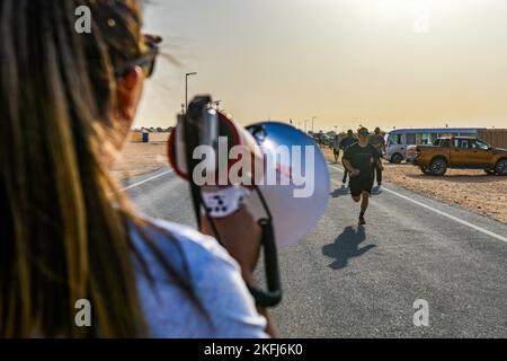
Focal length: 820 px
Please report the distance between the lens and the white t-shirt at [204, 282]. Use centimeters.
It's about 116cm away.
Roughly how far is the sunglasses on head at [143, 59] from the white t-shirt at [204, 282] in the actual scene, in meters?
Best guess: 0.36m.
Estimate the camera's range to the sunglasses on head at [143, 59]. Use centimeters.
It's roughly 127cm from the lens.
